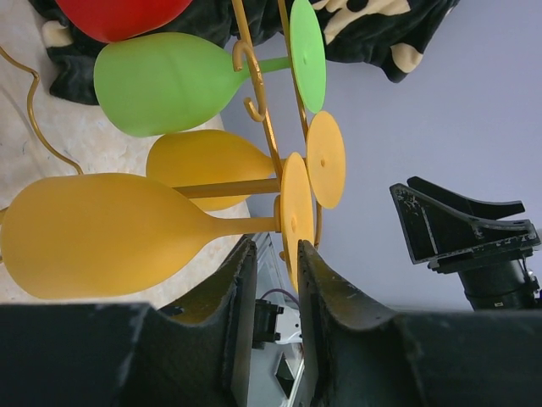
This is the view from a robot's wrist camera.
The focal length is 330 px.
By my estimate, the spot at 272,392 is 921 mm from the camera.
In the real scene, the spot at 272,392 and the spot at 47,248 are separated by 904 mm, point to point.
The estimated depth of the spot at 517,142 from the camera is 616 mm.
The estimated depth of the spot at 47,248 from the camera is 179 mm.
The spot at 351,54 lies at a distance from the spot at 517,142 of about 359 mm.
The camera is separated from the spot at 188,134 by 311 mm.
The spot at 51,192 has a depth from the camera of 193 mm.
The spot at 472,193 appears at a camera distance of 692 mm.
